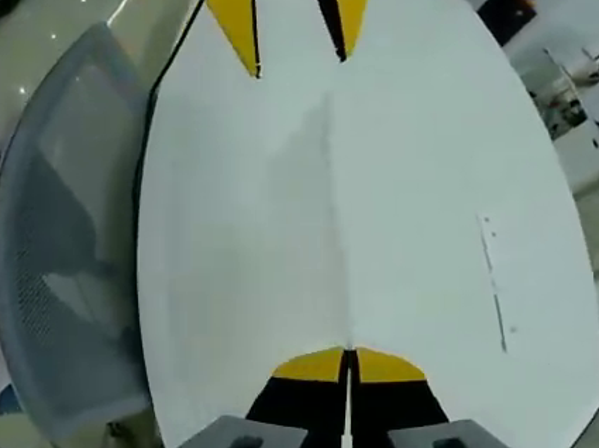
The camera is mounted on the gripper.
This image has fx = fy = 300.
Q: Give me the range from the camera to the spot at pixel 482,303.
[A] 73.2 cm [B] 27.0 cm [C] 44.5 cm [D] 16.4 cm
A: C
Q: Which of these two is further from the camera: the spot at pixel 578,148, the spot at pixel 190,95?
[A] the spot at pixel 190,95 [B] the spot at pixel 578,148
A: B
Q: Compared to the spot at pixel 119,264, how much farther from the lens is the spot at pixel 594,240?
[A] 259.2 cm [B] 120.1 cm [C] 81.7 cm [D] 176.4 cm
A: D
